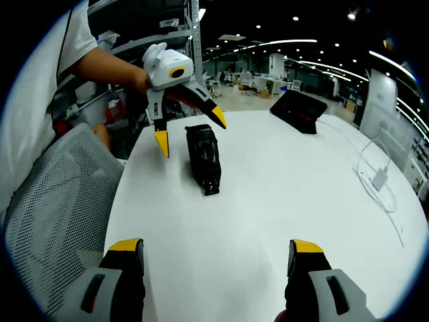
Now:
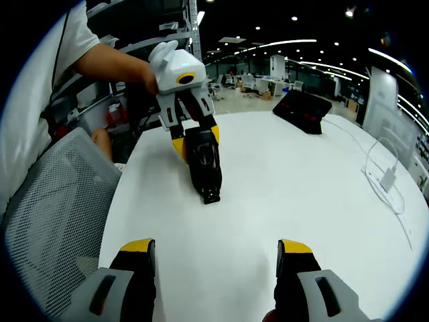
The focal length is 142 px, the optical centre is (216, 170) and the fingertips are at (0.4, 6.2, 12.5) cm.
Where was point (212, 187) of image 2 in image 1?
[212, 180]
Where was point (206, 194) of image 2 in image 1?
[207, 186]
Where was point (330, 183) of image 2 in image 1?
[322, 180]
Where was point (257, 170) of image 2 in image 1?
[253, 166]
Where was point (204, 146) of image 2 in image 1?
[204, 142]
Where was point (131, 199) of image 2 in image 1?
[135, 193]
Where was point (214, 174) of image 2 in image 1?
[214, 167]
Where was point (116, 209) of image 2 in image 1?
[120, 204]
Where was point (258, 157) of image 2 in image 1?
[255, 154]
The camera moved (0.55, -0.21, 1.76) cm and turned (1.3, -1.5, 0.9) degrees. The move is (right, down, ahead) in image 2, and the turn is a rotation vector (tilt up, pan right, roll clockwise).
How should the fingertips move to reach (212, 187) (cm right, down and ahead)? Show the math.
Match in image 1: (212, 180)
Lens distortion: small
Without the rotation = (212, 180) rotated by (-1.3, 1.5, -0.9) degrees = (216, 183)
Parallax in x = 216 - 212 = 4 px, too small to triangulate
Depth ≈ 21.0 cm
Right of the camera = (x - centre x) · depth / focal length = (212 - 216) · 21.0 / 142 = -0.6 cm
Down from the camera = (y - centre y) · depth / focal length = (187 - 170) · 21.0 / 142 = 2.5 cm
From the fingertips = (right, down, depth) - fingertips = (-0.6, 2.5, 21.0) - (0.4, 6.2, 12.5) = (-1.0, -3.7, 8.5) cm
Would the fingertips close on that exact spot? no
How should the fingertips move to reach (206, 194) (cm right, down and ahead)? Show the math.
Match in image 1: (207, 186)
Lens distortion: small
Without the rotation = (207, 186) rotated by (-1.3, 1.5, -0.9) degrees = (211, 189)
Parallax in x = 211 - 206 = 5 px, too small to triangulate
Depth ≈ 20.6 cm
Right of the camera = (x - centre x) · depth / focal length = (206 - 216) · 20.6 / 142 = -1.5 cm
Down from the camera = (y - centre y) · depth / focal length = (194 - 170) · 20.6 / 142 = 3.5 cm
From the fingertips = (right, down, depth) - fingertips = (-1.5, 3.5, 20.6) - (0.4, 6.2, 12.5) = (-1.9, -2.7, 8.1) cm
Would the fingertips close on that exact spot? no
